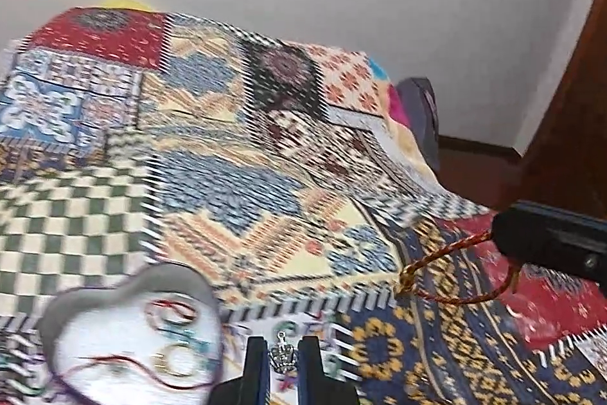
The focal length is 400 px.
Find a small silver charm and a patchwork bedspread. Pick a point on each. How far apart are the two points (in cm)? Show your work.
Small silver charm: pixel (282, 353), depth: about 23.3 cm
Patchwork bedspread: pixel (118, 142), depth: about 42.6 cm
Gap in the image plane: about 27.4 cm
Depth gap = 42.6 - 23.3 = 19.3 cm
Total distance = sqrt(gap in the image plane^2 + depth gap^2) = sqrt(27.4^2 + 19.3^2) = 33.5 cm
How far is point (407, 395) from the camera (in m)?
0.24
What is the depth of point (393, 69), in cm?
152.4
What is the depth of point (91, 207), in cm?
25.1
